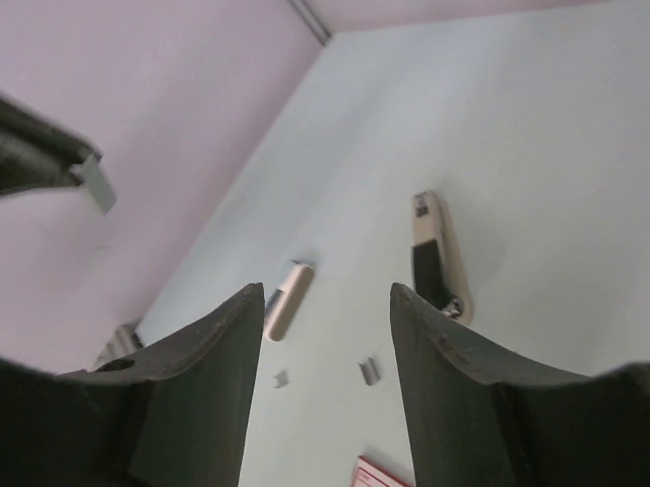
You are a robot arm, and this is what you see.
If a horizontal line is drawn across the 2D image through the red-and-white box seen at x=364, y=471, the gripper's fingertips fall above it.
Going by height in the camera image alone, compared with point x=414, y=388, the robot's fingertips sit higher.
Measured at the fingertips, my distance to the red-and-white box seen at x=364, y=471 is 0.283 m.
